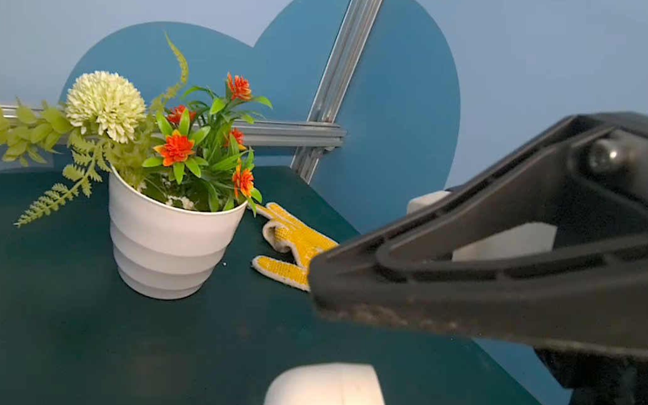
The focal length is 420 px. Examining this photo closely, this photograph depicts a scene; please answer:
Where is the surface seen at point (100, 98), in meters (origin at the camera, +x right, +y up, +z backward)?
(-0.184, 0.078, -0.349)

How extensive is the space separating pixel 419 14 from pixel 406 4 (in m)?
0.028

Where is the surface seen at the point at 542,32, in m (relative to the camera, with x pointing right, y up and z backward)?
(0.267, 0.191, -0.535)

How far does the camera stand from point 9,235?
40.6 cm

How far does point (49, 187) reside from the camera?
485mm

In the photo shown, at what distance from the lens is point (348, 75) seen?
0.717 meters

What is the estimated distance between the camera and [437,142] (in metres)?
0.635

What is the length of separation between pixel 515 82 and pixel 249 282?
413mm

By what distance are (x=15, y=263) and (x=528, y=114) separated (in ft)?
1.946

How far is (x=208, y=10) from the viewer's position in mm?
538

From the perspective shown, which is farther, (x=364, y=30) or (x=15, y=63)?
(x=364, y=30)

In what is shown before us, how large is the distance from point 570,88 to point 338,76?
34.4cm

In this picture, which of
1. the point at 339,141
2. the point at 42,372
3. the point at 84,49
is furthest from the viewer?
the point at 339,141

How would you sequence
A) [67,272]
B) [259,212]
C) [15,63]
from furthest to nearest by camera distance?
1. [259,212]
2. [15,63]
3. [67,272]

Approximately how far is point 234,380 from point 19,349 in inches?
6.78

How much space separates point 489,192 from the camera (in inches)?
4.27

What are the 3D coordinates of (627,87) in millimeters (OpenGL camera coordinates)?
(338, 117, -483)

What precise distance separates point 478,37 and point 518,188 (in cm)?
53.6

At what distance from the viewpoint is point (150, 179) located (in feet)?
1.228

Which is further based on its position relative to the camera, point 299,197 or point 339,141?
point 339,141

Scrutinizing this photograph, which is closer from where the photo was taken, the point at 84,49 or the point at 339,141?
the point at 84,49

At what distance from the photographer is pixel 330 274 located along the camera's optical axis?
0.091 metres

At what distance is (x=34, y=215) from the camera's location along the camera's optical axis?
313 mm
